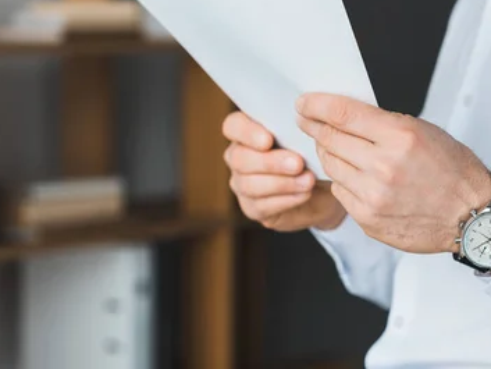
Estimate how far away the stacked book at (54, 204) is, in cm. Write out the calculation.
Edges: (0, 218), (125, 190)
Physical span ≈ 32.3 cm
Span in pixels = √((125 - 0)² + (218 - 190)²) = 128 px
Focal length ≈ 1180 px
Distance = focal length × physical span / span in pixels = 1180 × 32.3 / 128 = 297.8 cm
